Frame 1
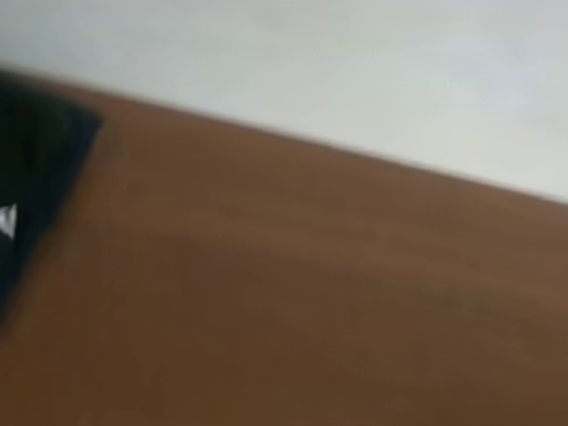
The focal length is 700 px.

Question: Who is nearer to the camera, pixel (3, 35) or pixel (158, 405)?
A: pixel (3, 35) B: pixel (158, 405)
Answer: B

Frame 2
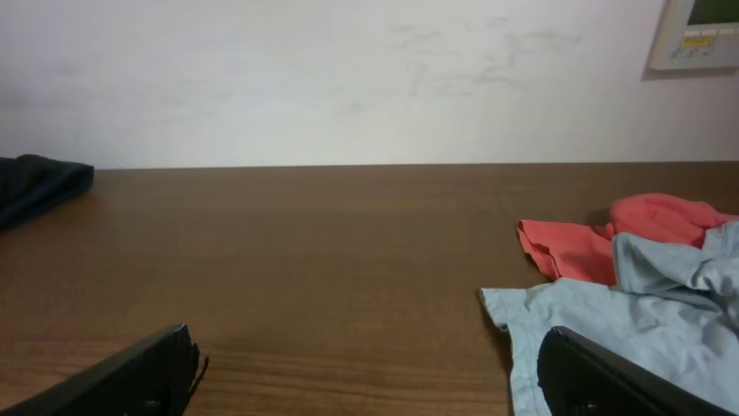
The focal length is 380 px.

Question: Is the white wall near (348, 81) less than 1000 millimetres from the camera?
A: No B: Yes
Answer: B

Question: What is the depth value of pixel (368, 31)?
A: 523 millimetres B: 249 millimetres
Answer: A

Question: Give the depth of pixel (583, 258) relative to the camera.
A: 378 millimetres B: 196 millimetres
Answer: A

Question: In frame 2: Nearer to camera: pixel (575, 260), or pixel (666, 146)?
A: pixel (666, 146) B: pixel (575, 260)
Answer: B

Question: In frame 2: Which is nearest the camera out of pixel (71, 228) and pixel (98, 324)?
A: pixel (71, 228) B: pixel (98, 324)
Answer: B

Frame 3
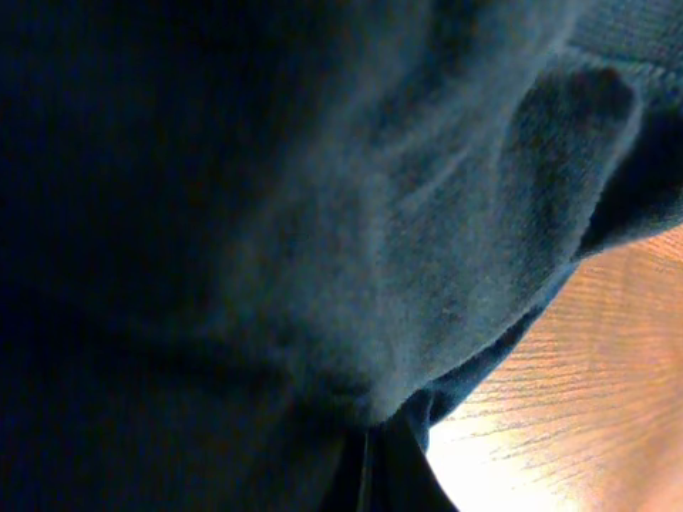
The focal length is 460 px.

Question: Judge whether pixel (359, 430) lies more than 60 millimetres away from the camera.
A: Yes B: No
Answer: A

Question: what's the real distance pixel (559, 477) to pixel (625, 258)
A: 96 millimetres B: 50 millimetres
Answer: A

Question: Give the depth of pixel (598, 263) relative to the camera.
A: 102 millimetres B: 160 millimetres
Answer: B

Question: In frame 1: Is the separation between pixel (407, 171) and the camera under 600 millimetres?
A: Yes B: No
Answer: B

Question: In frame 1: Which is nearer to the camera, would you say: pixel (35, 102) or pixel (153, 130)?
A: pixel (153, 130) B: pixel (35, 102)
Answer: B

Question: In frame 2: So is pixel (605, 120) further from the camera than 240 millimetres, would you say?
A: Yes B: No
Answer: A

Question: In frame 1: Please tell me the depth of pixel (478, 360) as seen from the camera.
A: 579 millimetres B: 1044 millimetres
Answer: A

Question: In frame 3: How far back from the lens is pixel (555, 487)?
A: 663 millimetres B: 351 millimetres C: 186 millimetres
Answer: C

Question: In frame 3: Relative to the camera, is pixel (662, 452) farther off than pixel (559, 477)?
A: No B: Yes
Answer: B

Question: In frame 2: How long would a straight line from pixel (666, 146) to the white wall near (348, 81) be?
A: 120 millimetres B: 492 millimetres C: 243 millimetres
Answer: B

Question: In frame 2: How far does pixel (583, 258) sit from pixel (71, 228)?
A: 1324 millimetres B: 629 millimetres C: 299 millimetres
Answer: B

